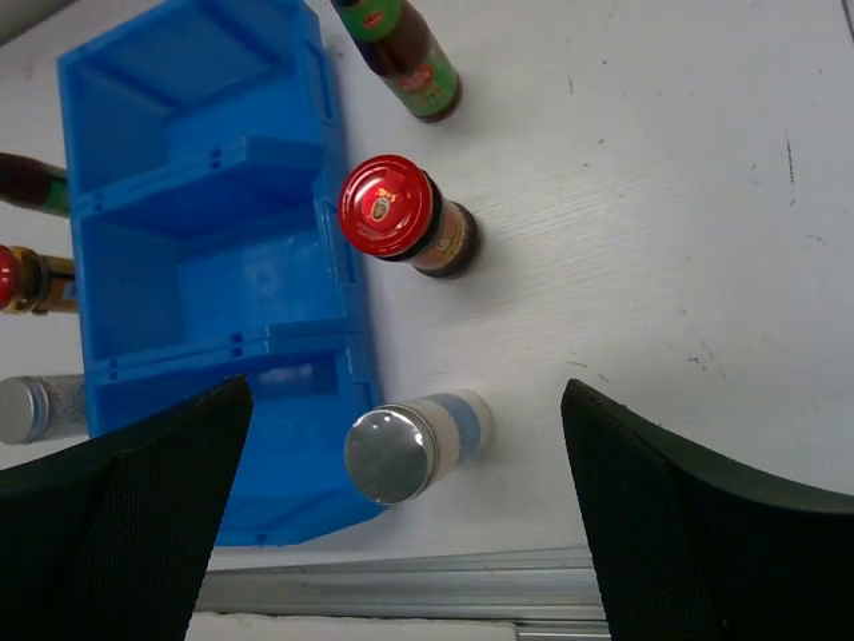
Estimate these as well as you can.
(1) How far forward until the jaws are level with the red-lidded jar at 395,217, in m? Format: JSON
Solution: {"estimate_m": 0.184}
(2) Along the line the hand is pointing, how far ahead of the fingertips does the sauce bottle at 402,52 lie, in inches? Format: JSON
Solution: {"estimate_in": 12.1}
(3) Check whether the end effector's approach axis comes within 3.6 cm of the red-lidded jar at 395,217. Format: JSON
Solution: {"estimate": false}
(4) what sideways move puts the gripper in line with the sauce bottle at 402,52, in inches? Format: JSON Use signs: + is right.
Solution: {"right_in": -0.5}
